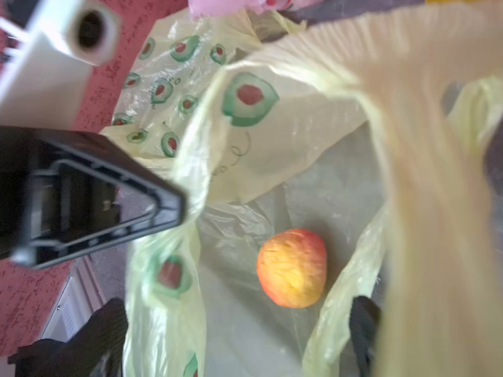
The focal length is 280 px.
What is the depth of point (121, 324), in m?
0.09
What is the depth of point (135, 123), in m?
0.58
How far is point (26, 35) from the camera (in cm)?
14.1
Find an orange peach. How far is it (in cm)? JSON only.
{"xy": [293, 257], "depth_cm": 25.7}
